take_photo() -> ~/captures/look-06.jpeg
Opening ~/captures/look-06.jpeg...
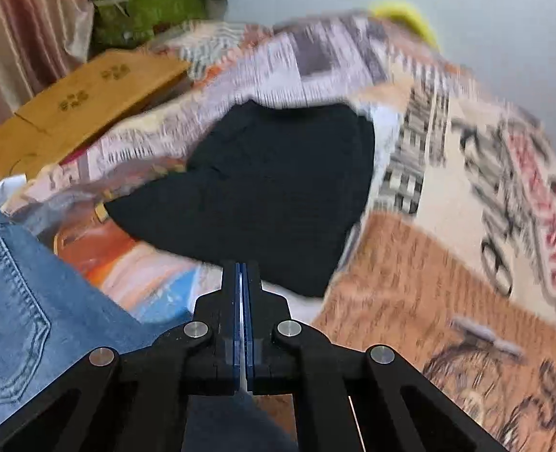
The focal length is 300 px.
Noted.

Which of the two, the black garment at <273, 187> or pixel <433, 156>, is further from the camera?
pixel <433, 156>
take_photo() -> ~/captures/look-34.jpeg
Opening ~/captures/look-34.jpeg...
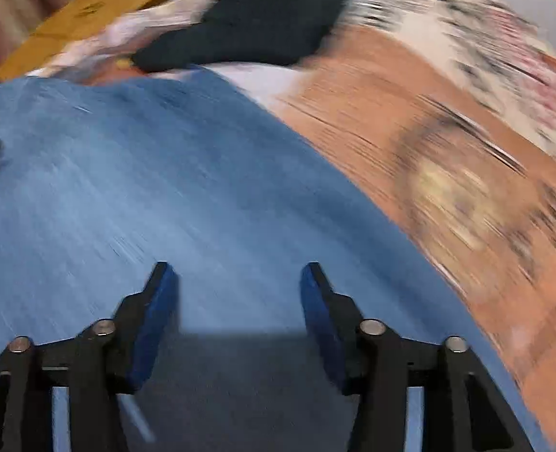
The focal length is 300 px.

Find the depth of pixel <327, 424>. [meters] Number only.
0.100
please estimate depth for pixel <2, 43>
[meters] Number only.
0.747
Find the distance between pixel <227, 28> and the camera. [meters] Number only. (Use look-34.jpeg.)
0.272
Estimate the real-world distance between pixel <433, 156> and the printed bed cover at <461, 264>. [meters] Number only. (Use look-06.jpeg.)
0.153
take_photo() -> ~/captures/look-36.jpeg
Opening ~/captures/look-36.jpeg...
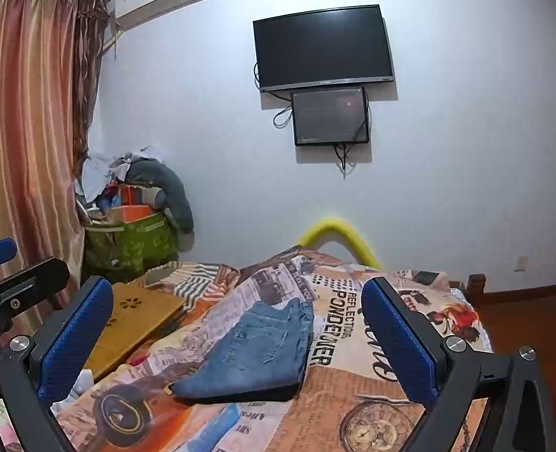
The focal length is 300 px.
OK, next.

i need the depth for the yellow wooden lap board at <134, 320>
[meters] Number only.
0.810
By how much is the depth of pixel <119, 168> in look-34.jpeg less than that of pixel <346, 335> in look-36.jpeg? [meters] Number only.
0.481
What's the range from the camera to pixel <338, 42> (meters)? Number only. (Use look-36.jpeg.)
1.321
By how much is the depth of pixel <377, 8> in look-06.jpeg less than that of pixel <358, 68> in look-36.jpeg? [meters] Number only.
0.349
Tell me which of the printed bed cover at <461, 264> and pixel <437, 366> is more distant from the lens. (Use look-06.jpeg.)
printed bed cover at <461, 264>
